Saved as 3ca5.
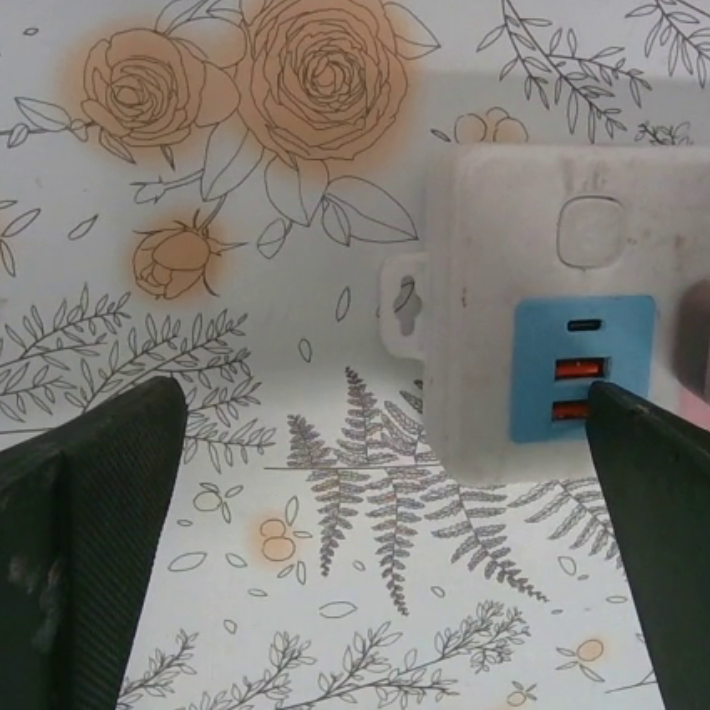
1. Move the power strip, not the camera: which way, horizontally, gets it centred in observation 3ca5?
Left.
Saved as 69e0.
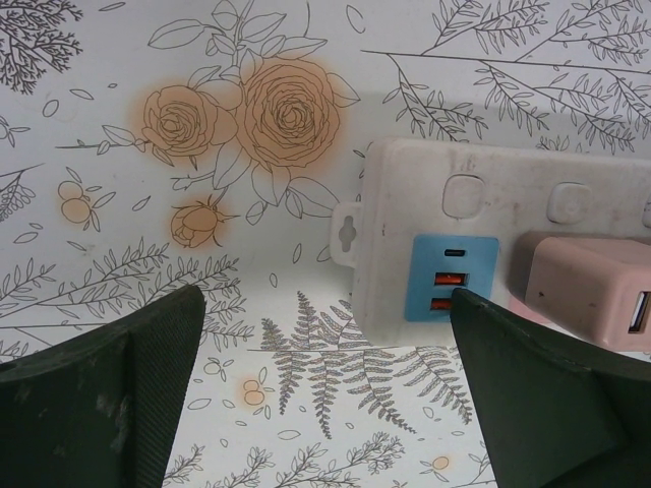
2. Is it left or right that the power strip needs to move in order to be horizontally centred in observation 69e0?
Left.
